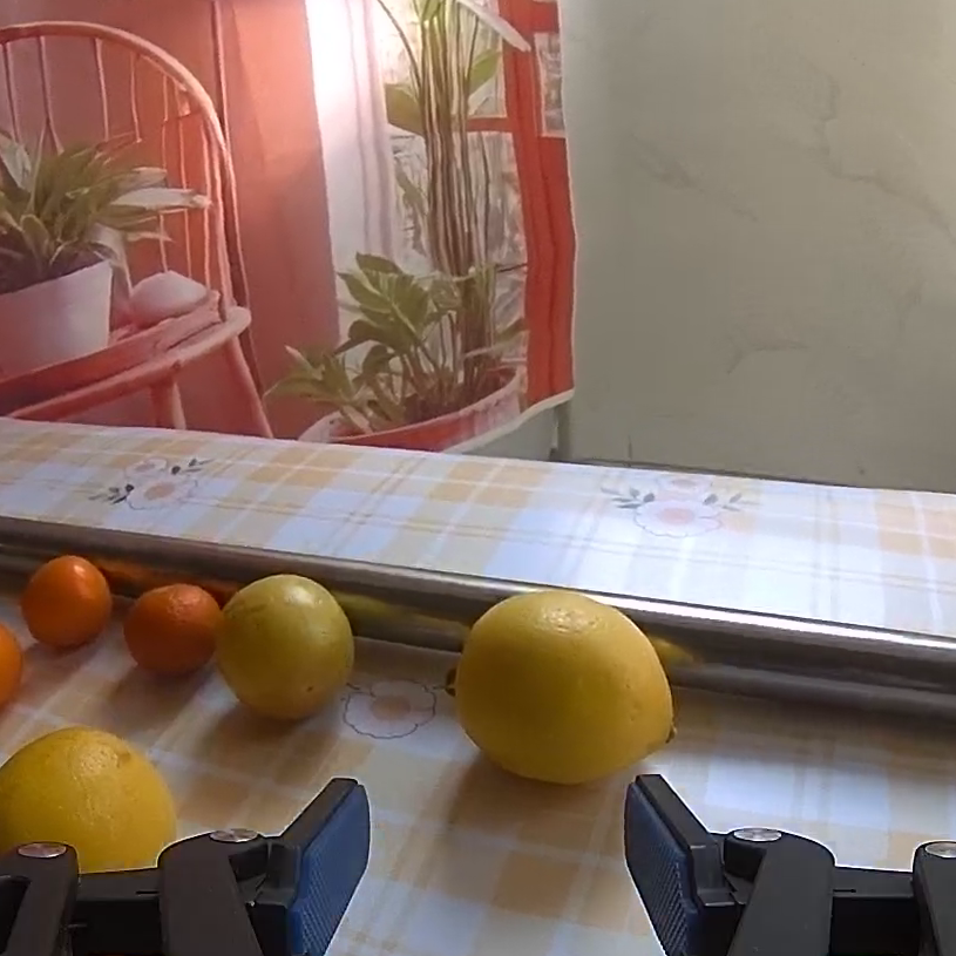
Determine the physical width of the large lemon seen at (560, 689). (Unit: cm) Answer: 5.9 centimeters
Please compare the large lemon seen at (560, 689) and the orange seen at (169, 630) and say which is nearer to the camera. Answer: the large lemon
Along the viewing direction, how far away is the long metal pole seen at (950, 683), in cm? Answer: 24.8 centimeters
